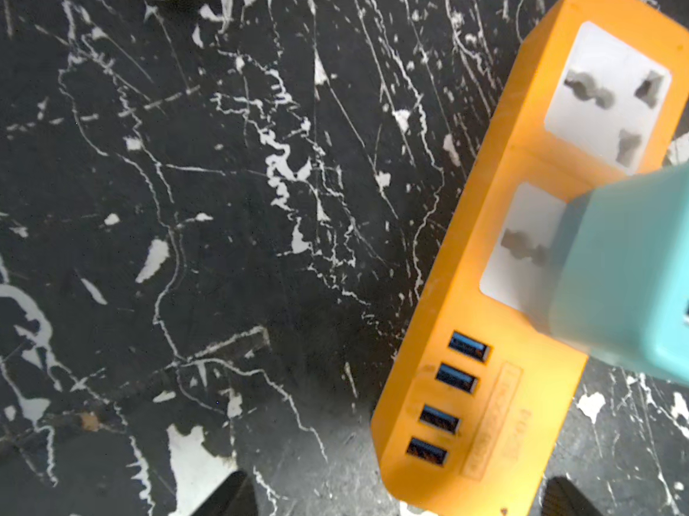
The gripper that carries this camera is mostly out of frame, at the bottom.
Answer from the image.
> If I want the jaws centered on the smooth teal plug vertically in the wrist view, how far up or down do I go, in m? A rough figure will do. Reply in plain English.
A correction of 0.06 m up.
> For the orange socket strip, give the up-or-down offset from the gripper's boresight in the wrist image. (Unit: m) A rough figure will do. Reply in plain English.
That's 0.01 m up, gripper frame.
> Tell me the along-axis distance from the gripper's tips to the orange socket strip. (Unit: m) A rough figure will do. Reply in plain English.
Close to 0.03 m.
